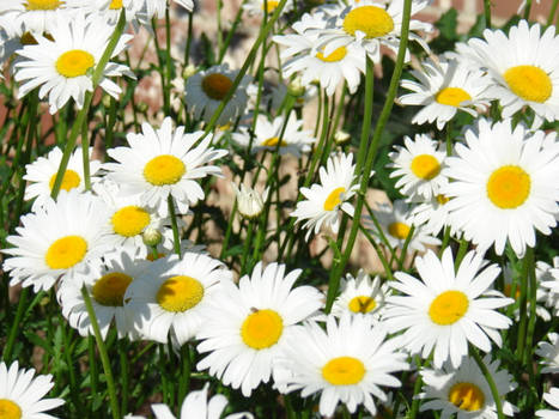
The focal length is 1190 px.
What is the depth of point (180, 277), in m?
0.49
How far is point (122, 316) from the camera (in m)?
0.48
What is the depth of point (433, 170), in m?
0.56
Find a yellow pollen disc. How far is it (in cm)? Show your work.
Position in the image: (368, 22)
Edge pixels: (344, 20), (393, 23)
Size in the image = √((393 − 344)² + (23 − 20)²) = 49 px
Physical size ≈ 2.1 cm
Distance from the camera = focal length × physical size ÷ size in the image = 1190 × 2.1 ÷ 49 = 51.0 cm
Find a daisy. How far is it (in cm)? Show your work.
Position in the image: (253, 325)
Edge pixels: (214, 375), (296, 269)
Size in the image = √((296 − 214)² + (375 − 269)²) = 134 px
Physical size ≈ 5.2 cm
Distance from the camera = focal length × physical size ÷ size in the image = 1190 × 5.2 ÷ 134 = 46.2 cm
